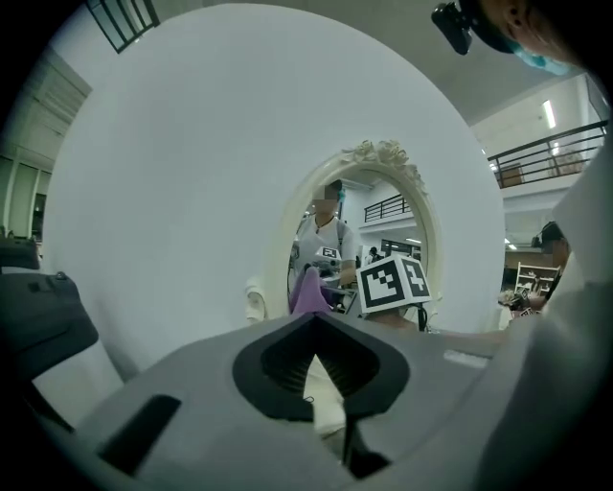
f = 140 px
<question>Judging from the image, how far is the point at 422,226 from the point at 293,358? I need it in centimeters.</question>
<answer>about 53.1 cm</answer>
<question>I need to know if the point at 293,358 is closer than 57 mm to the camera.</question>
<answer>no</answer>
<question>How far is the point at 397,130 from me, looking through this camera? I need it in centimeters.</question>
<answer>about 37.1 cm</answer>
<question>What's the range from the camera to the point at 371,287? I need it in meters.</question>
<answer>about 0.178 m</answer>
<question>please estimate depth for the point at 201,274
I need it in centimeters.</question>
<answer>about 26.0 cm</answer>
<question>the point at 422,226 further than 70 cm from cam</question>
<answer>no</answer>
